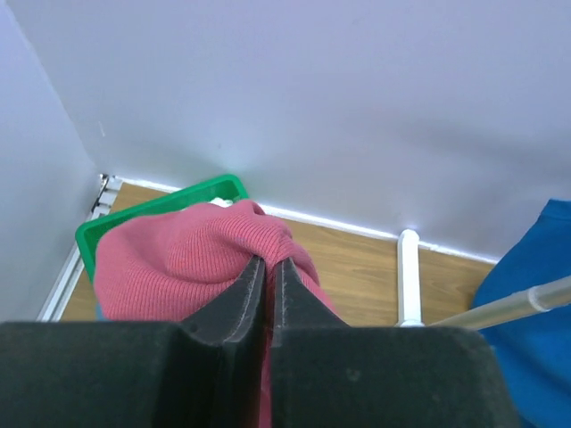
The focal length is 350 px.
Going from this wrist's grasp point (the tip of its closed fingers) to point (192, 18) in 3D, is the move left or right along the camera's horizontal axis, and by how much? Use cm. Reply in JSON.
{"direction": "left", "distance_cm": 8.8}

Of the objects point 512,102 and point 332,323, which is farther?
point 512,102

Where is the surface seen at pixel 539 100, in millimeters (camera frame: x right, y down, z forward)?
(263, -123, 361)

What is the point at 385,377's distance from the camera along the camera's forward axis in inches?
1.20

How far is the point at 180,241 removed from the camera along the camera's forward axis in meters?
0.14

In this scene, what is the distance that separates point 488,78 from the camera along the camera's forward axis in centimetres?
34.8

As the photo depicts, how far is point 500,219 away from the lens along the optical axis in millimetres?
553

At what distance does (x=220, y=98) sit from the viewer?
0.43 meters

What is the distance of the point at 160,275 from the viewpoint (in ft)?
0.45

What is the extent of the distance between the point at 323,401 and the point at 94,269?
0.50 meters

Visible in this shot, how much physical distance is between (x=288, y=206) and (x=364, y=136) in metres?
0.21

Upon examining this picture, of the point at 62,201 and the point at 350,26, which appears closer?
the point at 350,26

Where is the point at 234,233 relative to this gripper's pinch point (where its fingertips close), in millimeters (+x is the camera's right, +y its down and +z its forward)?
(-14, -13, -14)

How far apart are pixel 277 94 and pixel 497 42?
0.23m

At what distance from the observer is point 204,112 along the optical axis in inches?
17.78

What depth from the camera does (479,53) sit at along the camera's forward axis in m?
0.33

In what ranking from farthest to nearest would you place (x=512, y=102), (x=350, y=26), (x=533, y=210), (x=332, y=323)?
(x=533, y=210), (x=512, y=102), (x=350, y=26), (x=332, y=323)

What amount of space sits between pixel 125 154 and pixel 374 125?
0.39 m

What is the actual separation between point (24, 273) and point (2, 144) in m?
0.18

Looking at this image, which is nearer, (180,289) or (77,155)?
(180,289)

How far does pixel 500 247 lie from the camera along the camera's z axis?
2.054 ft

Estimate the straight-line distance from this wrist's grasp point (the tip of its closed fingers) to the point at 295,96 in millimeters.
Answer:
303

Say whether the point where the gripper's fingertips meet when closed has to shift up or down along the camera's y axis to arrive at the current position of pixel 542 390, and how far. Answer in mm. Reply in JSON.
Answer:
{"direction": "down", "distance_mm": 183}

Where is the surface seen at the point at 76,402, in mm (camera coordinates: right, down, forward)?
(-18, 16, 29)

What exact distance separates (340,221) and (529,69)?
36.1 cm

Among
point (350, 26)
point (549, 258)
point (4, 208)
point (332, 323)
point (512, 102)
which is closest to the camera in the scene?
point (332, 323)

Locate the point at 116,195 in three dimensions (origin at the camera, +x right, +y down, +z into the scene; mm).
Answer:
(-295, -39, 597)
